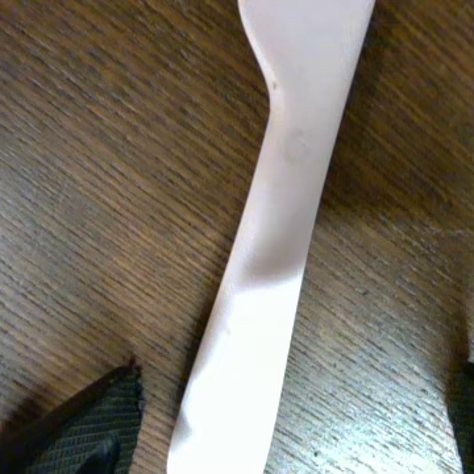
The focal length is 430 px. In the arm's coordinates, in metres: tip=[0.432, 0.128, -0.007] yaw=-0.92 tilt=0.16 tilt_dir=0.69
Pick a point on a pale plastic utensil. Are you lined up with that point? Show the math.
Pale plastic utensil: at (304, 32)
Where the gripper would land: (295, 384)
Gap right in the image: about 0.001 m
Gap up in the image: about 0.072 m
Image right, in the arm's axes = (cos(yaw), sin(yaw)) = (cos(-0.92), sin(-0.92)) = (0.606, -0.796)
Image up, in the arm's axes = (-sin(yaw), cos(yaw)) = (0.796, 0.606)
Move = gap right * image right + gap up * image up = 0.001 * (0.606, -0.796) + 0.072 * (0.796, 0.606) = (0.058, 0.043) m
New position = tip + move = (0.432, 0.128) + (0.058, 0.043) = (0.490, 0.171) m
Length of the move = sqrt(0.058^2 + 0.043^2) = 0.072 m
Lined up (within 0.02 m)? 0.072 >= 0.02, so no
